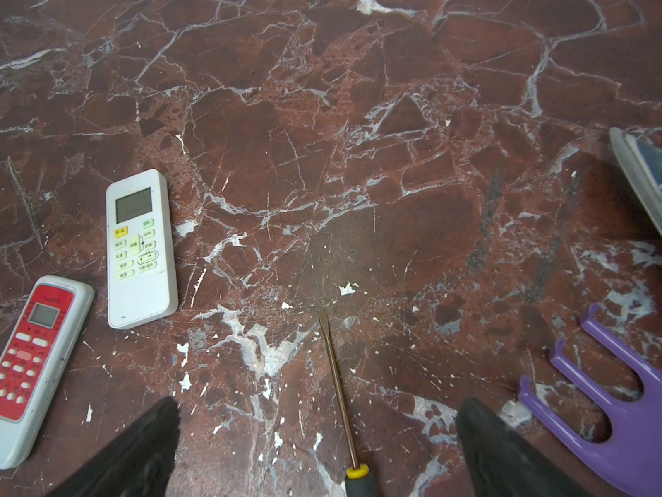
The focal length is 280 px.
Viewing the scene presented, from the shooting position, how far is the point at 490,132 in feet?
0.81

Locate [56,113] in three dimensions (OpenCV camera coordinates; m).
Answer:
(-0.331, -0.152, 0.318)

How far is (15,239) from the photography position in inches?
10.62

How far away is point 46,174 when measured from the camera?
291 millimetres

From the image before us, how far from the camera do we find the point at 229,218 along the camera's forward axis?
0.25 metres

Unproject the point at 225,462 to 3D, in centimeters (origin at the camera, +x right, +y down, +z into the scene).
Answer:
(-7.4, 14.1, 19.2)

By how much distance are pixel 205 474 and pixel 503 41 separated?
424 mm

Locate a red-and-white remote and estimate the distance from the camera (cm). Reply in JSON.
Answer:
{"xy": [28, 369], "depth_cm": 21.1}

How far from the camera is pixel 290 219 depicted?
0.798ft

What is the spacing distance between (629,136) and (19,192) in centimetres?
56.0

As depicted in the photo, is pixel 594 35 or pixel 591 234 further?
pixel 594 35

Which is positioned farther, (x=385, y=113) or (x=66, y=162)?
(x=66, y=162)

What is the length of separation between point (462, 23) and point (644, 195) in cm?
21.2

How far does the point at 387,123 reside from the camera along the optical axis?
26.2 centimetres

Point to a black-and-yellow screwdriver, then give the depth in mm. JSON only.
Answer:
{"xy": [338, 388], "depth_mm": 194}

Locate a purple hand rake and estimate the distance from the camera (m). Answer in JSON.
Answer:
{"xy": [632, 413], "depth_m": 0.174}

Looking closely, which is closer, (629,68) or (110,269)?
(110,269)

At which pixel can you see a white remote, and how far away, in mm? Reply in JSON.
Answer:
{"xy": [140, 249], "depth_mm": 230}

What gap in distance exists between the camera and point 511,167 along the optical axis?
0.24 m

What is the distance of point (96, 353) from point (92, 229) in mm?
113

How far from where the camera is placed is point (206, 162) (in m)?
0.27
